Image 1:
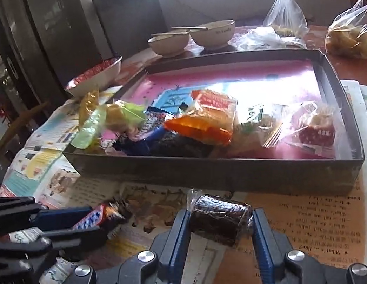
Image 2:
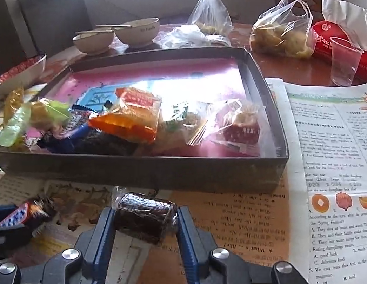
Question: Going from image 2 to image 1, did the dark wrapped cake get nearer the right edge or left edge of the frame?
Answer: right edge

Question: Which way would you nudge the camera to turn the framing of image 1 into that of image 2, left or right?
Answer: right

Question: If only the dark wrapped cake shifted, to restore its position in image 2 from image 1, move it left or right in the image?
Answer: left

